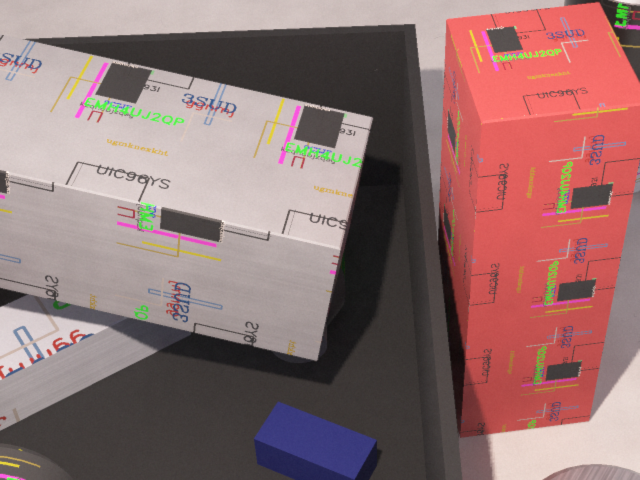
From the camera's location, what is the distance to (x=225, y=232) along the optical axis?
55.2cm

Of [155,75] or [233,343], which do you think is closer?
[155,75]

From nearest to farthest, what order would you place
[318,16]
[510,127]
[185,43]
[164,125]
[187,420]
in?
[510,127] < [164,125] < [187,420] < [185,43] < [318,16]

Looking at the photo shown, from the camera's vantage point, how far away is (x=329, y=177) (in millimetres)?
579

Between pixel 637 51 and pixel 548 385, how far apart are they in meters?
0.199

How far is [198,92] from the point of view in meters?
0.612

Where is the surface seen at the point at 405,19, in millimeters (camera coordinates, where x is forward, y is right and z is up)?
(890, 63, 161)

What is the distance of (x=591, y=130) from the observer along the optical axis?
48.8 cm

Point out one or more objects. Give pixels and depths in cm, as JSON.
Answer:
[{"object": "box", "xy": [533, 210], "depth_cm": 51.7}]

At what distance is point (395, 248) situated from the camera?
0.723 meters

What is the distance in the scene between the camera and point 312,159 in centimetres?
58.7

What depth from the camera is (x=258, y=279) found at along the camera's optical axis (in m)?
0.568

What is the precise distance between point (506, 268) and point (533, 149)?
70 millimetres

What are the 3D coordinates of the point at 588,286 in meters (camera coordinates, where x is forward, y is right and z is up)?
(0.556, 0.123, -0.021)

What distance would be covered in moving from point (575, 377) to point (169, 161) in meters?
0.226

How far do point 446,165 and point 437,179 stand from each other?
0.646 ft

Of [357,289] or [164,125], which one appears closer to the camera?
[164,125]

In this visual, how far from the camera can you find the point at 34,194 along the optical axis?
0.557m
